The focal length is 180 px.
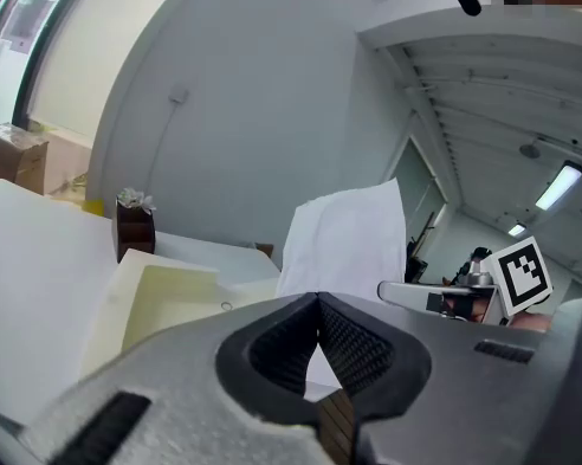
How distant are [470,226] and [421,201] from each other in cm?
208.5

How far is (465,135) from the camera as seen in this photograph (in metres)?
1.486

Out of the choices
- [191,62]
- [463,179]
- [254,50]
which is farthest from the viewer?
[463,179]

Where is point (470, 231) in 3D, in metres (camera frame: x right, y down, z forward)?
(4.372, 0.129, 3.158)

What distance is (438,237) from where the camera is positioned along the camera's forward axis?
375.4cm

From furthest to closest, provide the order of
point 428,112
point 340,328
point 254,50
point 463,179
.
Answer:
point 463,179 → point 428,112 → point 254,50 → point 340,328

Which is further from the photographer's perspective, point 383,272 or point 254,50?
point 254,50

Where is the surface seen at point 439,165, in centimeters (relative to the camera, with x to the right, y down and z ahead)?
(256.0, -111.3, 231.7)

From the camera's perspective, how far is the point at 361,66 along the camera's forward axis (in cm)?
100.0

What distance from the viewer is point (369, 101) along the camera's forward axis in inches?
47.38

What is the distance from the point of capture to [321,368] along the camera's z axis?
1.156 feet

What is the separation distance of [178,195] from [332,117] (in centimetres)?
121.5

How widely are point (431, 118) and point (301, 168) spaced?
1881 mm

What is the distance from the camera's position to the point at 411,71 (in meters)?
1.071

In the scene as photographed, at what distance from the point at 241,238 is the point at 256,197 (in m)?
0.341

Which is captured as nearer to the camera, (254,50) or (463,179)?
(254,50)

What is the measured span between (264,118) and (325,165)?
2.001ft

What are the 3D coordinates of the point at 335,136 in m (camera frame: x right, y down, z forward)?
(0.342, -0.759, 1.254)

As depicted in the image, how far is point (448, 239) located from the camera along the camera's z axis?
354.0cm

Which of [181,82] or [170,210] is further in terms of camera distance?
[170,210]

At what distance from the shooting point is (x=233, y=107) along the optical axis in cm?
88.1

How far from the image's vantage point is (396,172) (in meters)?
1.970

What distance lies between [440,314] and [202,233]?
131.2 cm
